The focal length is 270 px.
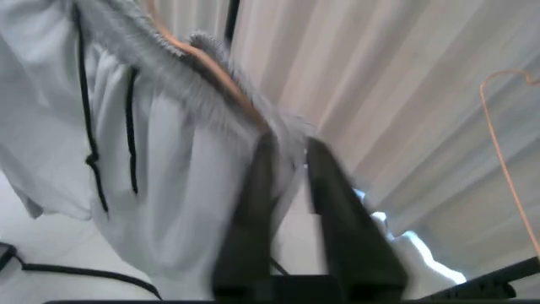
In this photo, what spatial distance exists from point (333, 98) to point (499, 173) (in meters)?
0.699

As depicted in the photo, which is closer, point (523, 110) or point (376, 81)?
point (523, 110)

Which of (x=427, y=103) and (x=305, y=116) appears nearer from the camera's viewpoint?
(x=427, y=103)

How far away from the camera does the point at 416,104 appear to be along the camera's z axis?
3.445 ft

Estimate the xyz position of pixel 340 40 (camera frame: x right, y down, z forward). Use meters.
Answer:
(0.307, -0.465, 1.142)

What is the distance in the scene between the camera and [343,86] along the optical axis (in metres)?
1.230

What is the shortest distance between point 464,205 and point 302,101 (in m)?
0.857

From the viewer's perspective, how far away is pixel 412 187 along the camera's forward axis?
3.864 ft

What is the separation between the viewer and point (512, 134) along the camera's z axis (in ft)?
2.876

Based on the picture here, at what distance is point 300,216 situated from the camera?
1288mm

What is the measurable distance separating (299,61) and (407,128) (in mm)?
589

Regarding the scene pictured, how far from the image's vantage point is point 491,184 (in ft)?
3.271

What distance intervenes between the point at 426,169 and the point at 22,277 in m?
1.489

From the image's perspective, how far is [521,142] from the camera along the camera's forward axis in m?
0.867

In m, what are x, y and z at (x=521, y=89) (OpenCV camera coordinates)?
(0.774, -0.187, 0.815)

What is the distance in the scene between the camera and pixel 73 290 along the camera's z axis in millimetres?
878

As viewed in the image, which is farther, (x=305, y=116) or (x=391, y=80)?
(x=305, y=116)

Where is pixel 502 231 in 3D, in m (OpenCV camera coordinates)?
(0.922, 0.315, 1.050)

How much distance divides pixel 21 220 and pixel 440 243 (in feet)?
5.673

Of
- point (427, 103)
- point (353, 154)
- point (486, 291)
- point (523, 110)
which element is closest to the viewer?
point (486, 291)

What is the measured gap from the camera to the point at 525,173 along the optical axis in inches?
36.02

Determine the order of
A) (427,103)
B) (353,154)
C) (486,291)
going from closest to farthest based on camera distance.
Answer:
1. (486,291)
2. (427,103)
3. (353,154)

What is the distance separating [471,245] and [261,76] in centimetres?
126.6
